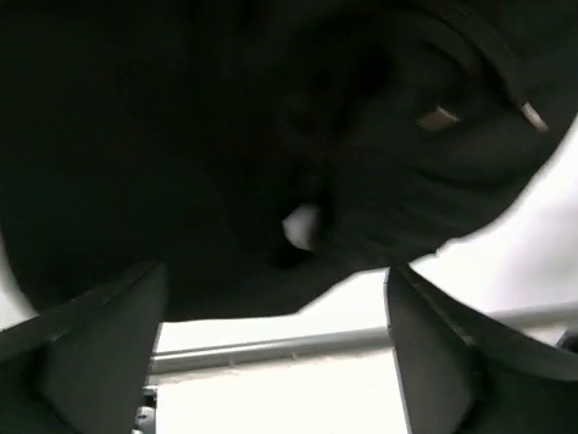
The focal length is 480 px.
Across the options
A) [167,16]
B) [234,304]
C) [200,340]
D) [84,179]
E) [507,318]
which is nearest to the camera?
[167,16]

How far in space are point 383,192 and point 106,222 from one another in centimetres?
14.1

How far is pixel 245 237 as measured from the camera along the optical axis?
0.261m

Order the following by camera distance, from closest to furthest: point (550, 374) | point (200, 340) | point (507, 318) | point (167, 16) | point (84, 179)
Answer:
point (550, 374) → point (167, 16) → point (84, 179) → point (200, 340) → point (507, 318)

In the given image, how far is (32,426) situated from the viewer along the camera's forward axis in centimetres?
7.6

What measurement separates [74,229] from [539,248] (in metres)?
0.348

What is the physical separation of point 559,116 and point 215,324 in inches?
9.83

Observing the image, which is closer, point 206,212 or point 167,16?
point 167,16

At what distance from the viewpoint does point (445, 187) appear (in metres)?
0.249

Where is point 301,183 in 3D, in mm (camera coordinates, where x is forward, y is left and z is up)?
(240, -6, 17)

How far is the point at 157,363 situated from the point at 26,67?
0.768ft

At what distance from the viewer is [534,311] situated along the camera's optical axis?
0.458 metres

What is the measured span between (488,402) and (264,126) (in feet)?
0.558

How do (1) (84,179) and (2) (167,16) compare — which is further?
(1) (84,179)

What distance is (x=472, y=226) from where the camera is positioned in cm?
27.5

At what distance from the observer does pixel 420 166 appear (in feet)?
0.778

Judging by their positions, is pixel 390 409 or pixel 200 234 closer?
pixel 200 234

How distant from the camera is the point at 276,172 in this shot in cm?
23.6

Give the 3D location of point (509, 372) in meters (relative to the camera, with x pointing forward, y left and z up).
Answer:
(0.066, -0.031, -0.022)

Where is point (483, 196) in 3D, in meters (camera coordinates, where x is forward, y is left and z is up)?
(0.263, -0.107, 0.011)

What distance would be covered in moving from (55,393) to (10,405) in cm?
1.3

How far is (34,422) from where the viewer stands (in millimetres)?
77

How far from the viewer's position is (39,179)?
0.716 feet
